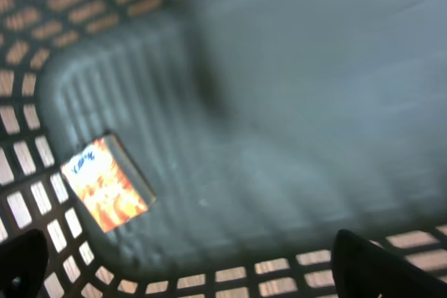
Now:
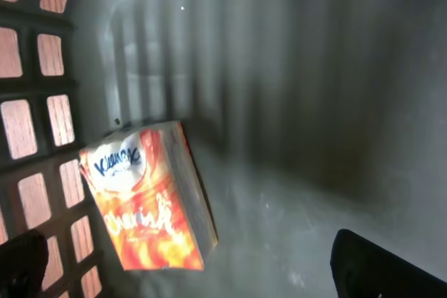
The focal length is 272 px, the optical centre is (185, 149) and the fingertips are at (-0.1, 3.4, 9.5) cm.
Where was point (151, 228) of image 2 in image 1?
[112, 194]
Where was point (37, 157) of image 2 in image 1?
[36, 173]
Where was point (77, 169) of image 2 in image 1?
[60, 179]
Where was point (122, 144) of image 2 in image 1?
[83, 152]
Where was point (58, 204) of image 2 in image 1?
[54, 200]
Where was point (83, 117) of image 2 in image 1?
[55, 148]
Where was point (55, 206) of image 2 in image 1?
[52, 201]
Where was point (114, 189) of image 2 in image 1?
[85, 180]
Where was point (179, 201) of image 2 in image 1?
[123, 173]
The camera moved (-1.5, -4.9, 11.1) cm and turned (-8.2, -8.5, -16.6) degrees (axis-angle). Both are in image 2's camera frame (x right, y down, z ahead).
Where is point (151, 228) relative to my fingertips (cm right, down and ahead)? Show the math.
Match in image 1: (112, 194)
Lens distortion: small
Without the rotation = (112, 194) rotated by (8.2, 8.5, 16.6) degrees = (150, 138)
Parallax in y = 138 - 228 = -90 px
Pixels from centre = 138 - 149 = -11 px
Depth = (focal length * move down - pixels from centre * move ahead) / parallax = (272 * (-4.9) - (-11) * 11.1) / (-90) = (-1332.8 - (-122.1)) / (-90) = -1210.7 / (-90) = 13.5 cm
Right of the camera = (x - centre x) * depth / focal length = (151 - 185) * 13.5 / 272 = -1.7 cm
Down from the camera = (y - centre y) * depth / focal length = (228 - 149) * 13.5 / 272 = 3.9 cm
Offset = (right, down, depth) - fingertips = (-1.7, 3.9, 13.5) - (-0.1, 3.4, 9.5) = (-1.6, 0.5, 4.0) cm
Would the fingertips close on that exact spot? no
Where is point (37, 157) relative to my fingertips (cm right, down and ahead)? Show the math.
Match in image 1: (36, 173)
Lens distortion: small
Without the rotation = (36, 173) rotated by (8.2, 8.5, 16.6) degrees = (88, 99)
Parallax in y = 99 - 157 = -58 px
Pixels from centre = 99 - 149 = -50 px
Depth = (focal length * move down - pixels from centre * move ahead) / parallax = (272 * (-4.9) - (-50) * 11.1) / (-58) = (-1332.8 - (-555)) / (-58) = -777.8 / (-58) = 13.4 cm
Right of the camera = (x - centre x) * depth / focal length = (37 - 185) * 13.4 / 272 = -7.3 cm
Down from the camera = (y - centre y) * depth / focal length = (157 - 149) * 13.4 / 272 = 0.4 cm
Offset = (right, down, depth) - fingertips = (-7.3, 0.4, 13.4) - (-0.1, 3.4, 9.5) = (-7.2, -3.0, 3.9) cm
Would the fingertips close on that exact spot? no
